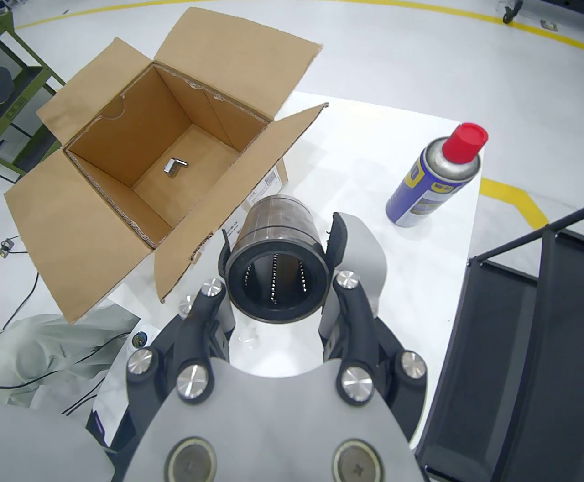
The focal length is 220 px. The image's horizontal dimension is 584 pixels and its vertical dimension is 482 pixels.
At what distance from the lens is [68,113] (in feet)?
1.189

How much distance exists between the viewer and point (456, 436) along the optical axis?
25.71 inches

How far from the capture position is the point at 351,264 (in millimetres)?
92

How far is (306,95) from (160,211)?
0.428 meters

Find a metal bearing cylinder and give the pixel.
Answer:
(277, 273)

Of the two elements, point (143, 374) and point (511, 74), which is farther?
point (511, 74)

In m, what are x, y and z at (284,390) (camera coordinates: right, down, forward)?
(-0.001, 0.041, 0.056)

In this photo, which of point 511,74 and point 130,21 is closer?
point 511,74

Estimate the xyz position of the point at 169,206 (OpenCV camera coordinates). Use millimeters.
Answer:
(-250, -56, 458)

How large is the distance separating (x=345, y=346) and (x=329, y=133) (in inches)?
18.94

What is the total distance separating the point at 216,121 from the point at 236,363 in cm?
44.5

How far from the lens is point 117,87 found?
37.2 cm

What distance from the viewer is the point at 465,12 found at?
150.1 centimetres

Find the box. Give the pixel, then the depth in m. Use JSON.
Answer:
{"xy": [113, 136], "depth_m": 0.406}

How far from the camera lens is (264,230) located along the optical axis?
0.344 ft

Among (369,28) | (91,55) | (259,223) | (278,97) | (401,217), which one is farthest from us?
(91,55)

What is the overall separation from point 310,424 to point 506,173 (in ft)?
5.008

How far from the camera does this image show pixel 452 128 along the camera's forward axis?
422 millimetres

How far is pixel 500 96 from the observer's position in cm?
118.7
